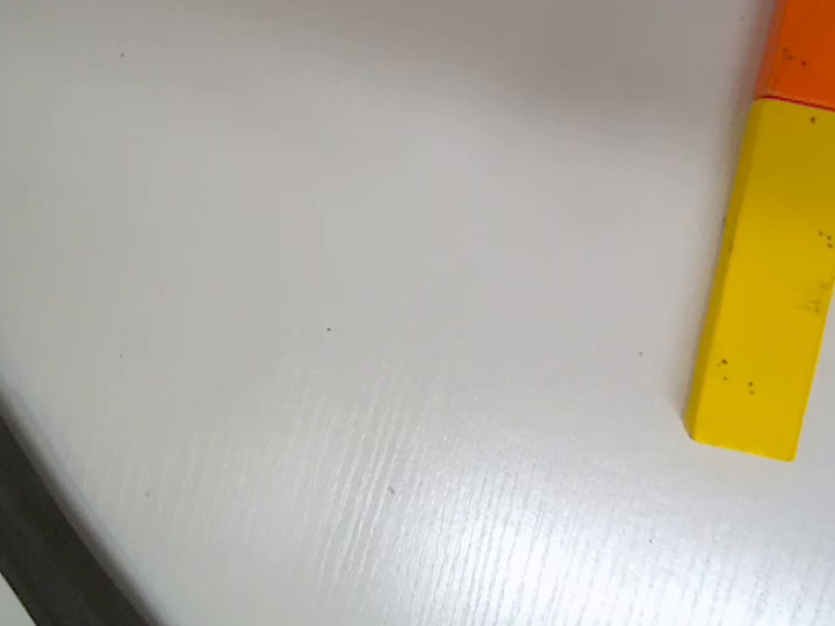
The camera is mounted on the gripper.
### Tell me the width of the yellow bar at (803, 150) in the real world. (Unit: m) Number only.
0.032

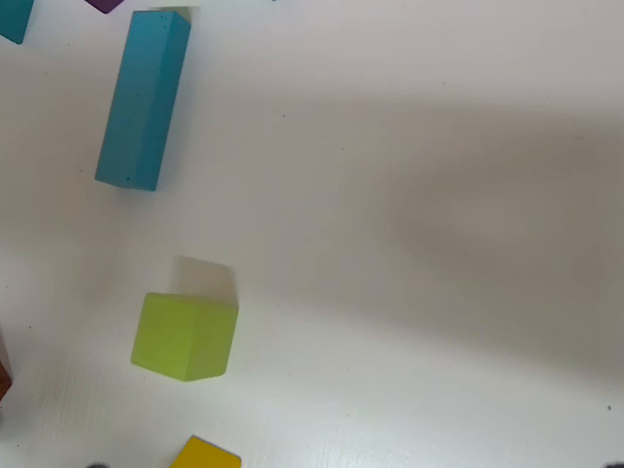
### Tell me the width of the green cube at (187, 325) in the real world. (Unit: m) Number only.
0.040

